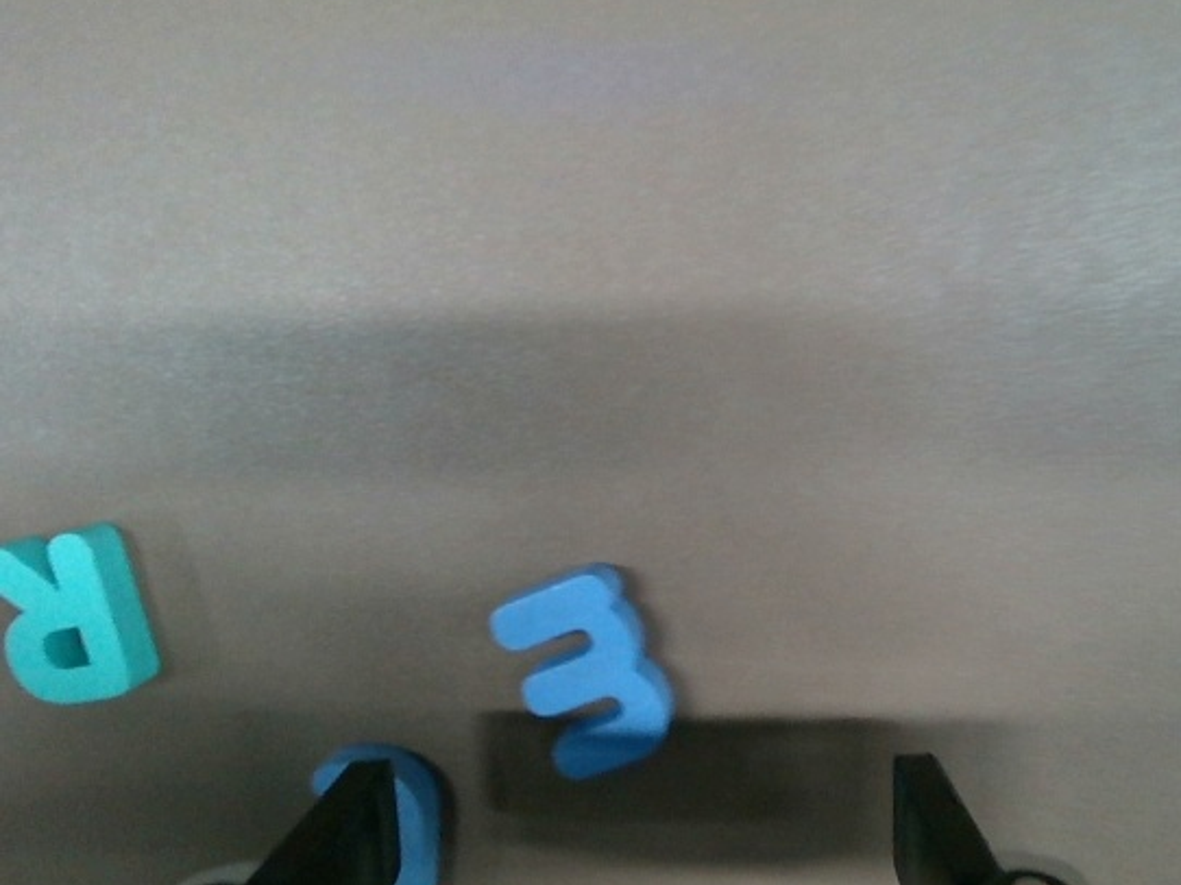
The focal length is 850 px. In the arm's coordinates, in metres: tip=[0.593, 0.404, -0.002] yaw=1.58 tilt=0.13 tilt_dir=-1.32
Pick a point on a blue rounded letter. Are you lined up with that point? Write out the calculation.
Blue rounded letter: at (415, 833)
Going straight down, the gripper lands at: (648, 765)
Offset right in the image ≈ -0.045 m
Offset up in the image ≈ -0.014 m
Image right, in the arm's axes = (cos(yaw), sin(yaw)) = (cos(1.58), sin(1.58)) = (-0.009, 1.000)
Image up, in the arm's axes = (-sin(yaw), cos(yaw)) = (-1.000, -0.009)
Move = offset right × image right + offset up × image up = -0.045 × (-0.009, 1.000) + (-0.014) × (-1.000, -0.009) = (0.014, -0.045) m
New position = tip + move = (0.593, 0.404) + (0.014, -0.045) = (0.607, 0.359) m
Distance to move = √(0.014² + (-0.045)²) = 0.047 m
Lined up (within 0.02 m)? 0.047 ≥ 0.02, so no
